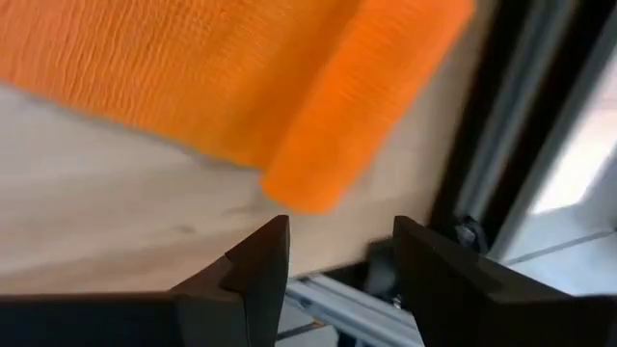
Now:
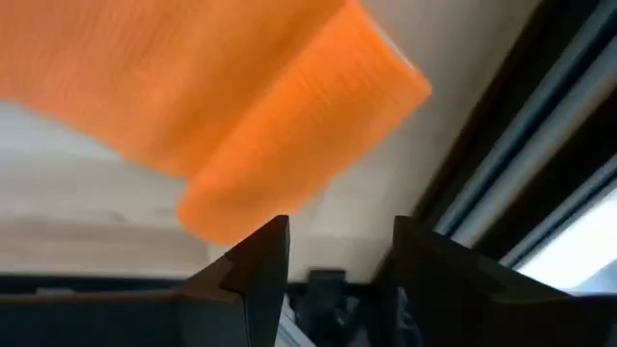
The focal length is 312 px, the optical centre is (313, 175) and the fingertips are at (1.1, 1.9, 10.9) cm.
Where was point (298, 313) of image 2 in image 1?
[363, 291]
